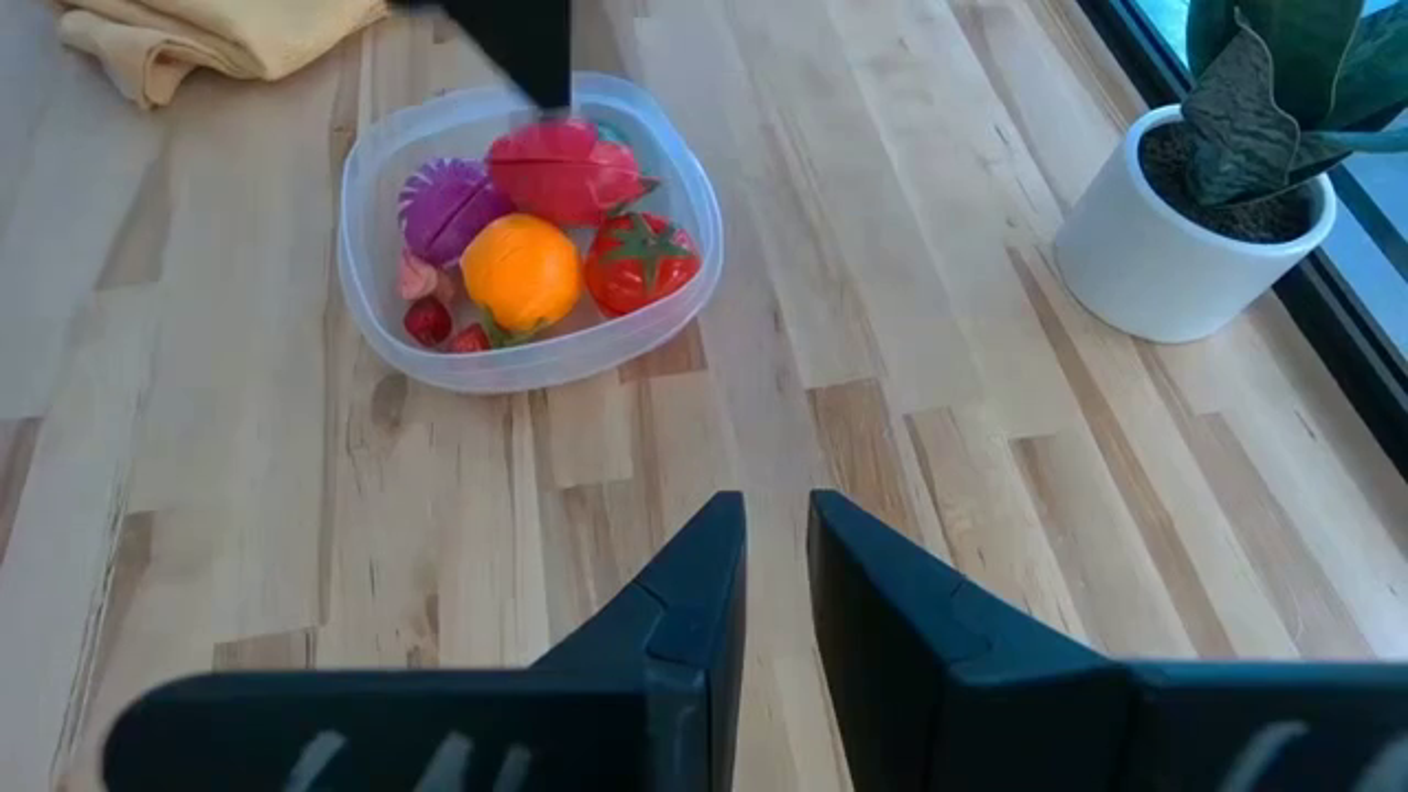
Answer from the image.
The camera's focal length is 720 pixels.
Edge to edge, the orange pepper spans 5.2 cm.
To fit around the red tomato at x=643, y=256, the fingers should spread 5.3 cm.
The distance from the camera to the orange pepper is 32.3 cm.
